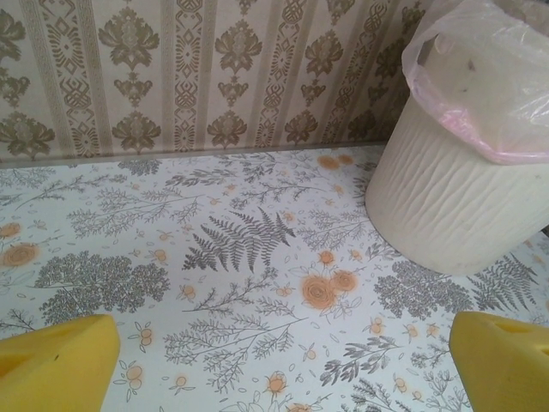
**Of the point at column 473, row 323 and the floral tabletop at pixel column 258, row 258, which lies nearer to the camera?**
The point at column 473, row 323.

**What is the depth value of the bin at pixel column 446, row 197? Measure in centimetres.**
Approximately 39.3 centimetres.

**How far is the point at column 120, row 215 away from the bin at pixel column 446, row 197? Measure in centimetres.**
Approximately 39.9 centimetres.

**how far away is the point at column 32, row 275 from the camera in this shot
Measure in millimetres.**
Approximately 341 millimetres.

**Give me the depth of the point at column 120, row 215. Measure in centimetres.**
Approximately 41.9 centimetres.

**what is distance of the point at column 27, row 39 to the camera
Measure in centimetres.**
Approximately 37.1 centimetres.

